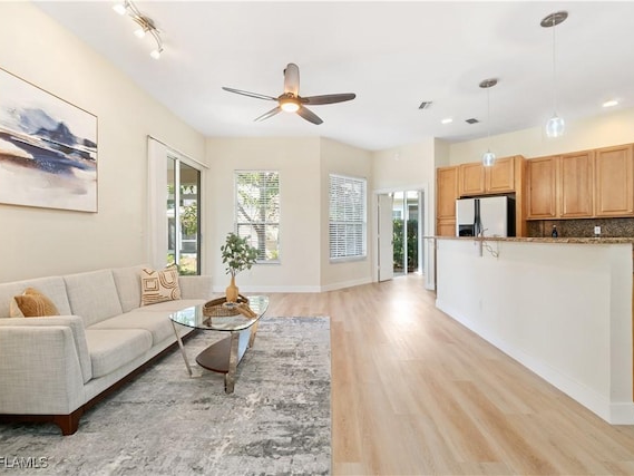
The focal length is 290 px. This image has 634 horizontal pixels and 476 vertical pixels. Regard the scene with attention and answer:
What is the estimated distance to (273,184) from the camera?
19.7 feet

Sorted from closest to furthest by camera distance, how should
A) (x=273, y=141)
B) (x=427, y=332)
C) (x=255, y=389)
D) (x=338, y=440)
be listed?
(x=338, y=440) < (x=255, y=389) < (x=427, y=332) < (x=273, y=141)

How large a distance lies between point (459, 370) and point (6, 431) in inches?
125

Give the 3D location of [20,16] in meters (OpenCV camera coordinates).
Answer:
(-2.31, -1.74, 2.40)

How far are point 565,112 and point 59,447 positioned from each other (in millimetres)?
6899

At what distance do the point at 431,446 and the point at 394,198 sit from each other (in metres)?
7.57

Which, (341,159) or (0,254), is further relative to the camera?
(341,159)

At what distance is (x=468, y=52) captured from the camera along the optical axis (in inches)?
119

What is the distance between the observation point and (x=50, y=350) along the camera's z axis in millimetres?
1718

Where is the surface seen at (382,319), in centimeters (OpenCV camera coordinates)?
(92, 113, 406)

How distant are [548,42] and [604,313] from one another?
263 centimetres

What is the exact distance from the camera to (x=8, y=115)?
2.27 m

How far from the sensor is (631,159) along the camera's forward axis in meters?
4.04

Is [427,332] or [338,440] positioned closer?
[338,440]

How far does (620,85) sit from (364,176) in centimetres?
427

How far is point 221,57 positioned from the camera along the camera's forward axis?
3154mm

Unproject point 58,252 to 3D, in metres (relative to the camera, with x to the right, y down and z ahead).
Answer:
(-2.30, 0.13, 2.72)

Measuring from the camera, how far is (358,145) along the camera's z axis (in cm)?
652

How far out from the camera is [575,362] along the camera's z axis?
2.09 metres

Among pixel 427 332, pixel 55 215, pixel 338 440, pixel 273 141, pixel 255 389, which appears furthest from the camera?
pixel 273 141

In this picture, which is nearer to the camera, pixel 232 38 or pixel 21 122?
pixel 21 122

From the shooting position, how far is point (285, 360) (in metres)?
2.73

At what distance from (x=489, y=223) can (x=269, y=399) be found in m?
4.81
